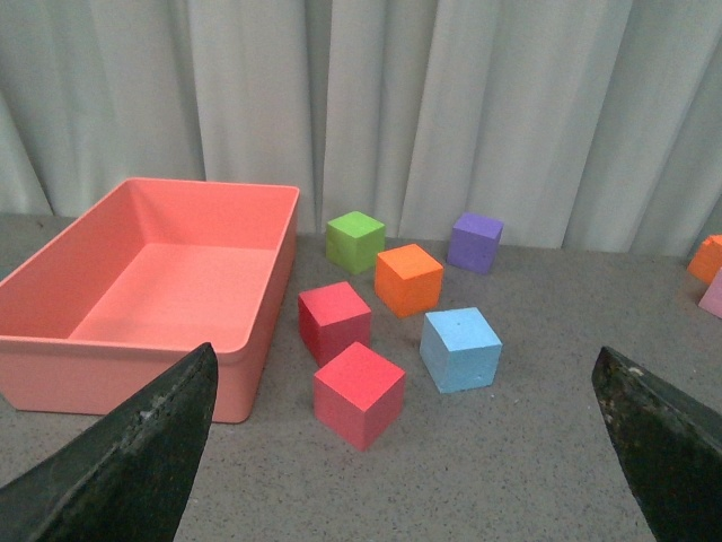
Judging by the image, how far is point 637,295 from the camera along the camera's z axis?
635 millimetres

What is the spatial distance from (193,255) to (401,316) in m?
0.320

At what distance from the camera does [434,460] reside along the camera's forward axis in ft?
1.302

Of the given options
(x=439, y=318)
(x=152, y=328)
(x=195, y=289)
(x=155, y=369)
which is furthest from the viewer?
(x=195, y=289)

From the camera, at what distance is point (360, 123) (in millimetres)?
629

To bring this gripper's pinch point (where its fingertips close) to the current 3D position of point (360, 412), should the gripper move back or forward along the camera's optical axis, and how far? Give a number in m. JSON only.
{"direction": "forward", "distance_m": 0.268}

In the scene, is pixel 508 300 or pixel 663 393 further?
pixel 508 300

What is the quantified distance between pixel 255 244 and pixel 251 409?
0.309m

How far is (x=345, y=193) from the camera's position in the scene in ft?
2.261

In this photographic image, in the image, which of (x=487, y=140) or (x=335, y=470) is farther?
(x=487, y=140)

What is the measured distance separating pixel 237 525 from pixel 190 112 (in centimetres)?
56.7

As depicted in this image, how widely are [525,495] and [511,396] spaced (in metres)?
0.110

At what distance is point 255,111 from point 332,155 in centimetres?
12.4

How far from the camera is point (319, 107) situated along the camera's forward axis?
0.649m

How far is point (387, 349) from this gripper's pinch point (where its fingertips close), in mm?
418

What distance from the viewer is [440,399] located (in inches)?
17.94

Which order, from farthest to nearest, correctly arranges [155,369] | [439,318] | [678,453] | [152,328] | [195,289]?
[195,289], [152,328], [439,318], [155,369], [678,453]

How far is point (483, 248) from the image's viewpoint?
0.635m

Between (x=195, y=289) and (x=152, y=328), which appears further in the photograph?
(x=195, y=289)

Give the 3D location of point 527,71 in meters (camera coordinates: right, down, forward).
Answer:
(0.220, -0.271, 0.587)

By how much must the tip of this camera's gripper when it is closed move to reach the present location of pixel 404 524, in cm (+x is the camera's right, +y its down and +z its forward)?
(2.4, 17.3, 24.6)

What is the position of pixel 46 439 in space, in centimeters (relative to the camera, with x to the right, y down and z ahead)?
(-27.6, 14.3, 39.3)

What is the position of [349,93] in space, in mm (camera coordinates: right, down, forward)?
(-15, -248, 604)

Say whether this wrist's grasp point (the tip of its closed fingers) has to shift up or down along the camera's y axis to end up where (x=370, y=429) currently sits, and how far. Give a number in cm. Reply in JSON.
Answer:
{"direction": "down", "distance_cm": 11.3}

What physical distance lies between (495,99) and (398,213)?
217mm

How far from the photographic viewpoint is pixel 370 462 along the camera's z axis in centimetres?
39.1

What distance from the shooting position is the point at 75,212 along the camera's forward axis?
2.473 ft
